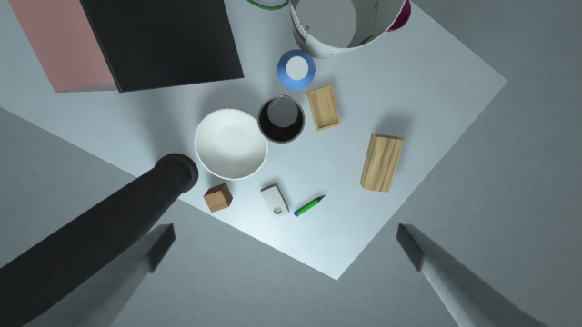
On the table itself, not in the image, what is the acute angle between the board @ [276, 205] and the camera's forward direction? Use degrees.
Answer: Around 22 degrees
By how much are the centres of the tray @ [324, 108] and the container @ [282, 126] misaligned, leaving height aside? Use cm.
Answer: Around 8.4cm
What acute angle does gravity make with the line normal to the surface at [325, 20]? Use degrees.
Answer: Around 0 degrees
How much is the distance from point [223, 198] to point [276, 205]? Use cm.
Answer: Around 11.9cm
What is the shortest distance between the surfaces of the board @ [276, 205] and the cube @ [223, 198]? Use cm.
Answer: Around 6.9cm
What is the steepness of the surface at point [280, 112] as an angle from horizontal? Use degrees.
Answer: Around 0 degrees
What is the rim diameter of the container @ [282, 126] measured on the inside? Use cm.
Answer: Around 7.1cm
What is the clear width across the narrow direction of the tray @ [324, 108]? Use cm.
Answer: Around 4.1cm
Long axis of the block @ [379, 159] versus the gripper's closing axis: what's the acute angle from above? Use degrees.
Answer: Around 83 degrees
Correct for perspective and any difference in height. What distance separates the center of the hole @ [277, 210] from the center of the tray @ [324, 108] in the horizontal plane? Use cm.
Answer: Around 24.7cm
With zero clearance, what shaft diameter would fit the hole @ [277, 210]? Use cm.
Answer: Around 1.9cm
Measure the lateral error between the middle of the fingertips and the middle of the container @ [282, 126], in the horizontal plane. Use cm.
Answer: Around 1.2cm
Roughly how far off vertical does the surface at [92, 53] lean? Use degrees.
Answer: Around 90 degrees
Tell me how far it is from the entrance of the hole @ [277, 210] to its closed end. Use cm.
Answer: Around 0.7cm
